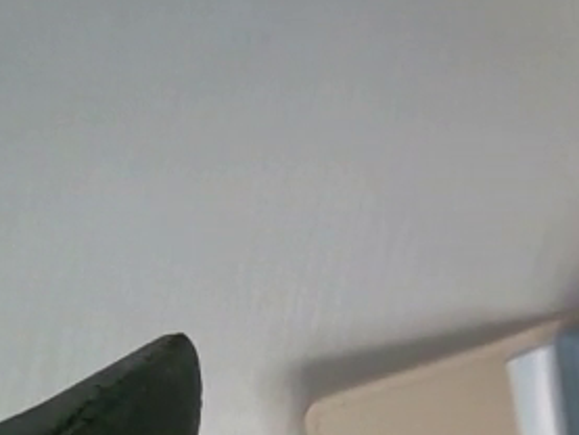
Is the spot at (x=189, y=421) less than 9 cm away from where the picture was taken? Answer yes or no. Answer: No.
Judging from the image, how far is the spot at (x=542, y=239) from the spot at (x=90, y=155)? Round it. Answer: 12 cm.
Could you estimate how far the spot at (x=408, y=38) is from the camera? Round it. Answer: 23 cm.
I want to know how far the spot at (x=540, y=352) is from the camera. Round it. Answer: 25 cm.
